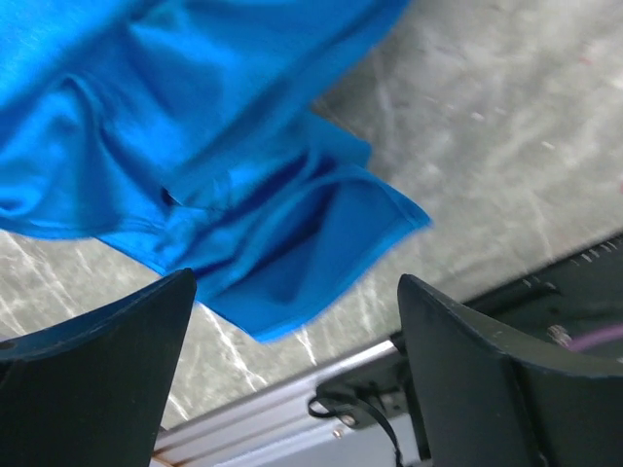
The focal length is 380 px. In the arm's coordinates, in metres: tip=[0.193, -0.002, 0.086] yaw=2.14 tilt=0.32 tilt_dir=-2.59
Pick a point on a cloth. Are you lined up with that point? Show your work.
Cloth: pixel (161, 133)
Where the gripper would land: (298, 221)
Error right in the image ~ -0.060 m
Error up in the image ~ 0.043 m
Image right, in the arm's axes = (cos(yaw), sin(yaw)) = (cos(2.14), sin(2.14)) = (-0.539, 0.842)
Image up, in the arm's axes = (-sin(yaw), cos(yaw)) = (-0.842, -0.539)
Move = error right * image right + error up * image up = -0.060 * (-0.539, 0.842) + 0.043 * (-0.842, -0.539) = (-0.004, -0.074) m
Target = tip + move = (0.193, -0.002) + (-0.004, -0.074) = (0.189, -0.076) m
Distance to move = sqrt((-0.004)**2 + (-0.074)**2) = 0.074 m
Lined up (within 0.02 m)? 0.074 >= 0.02, so no
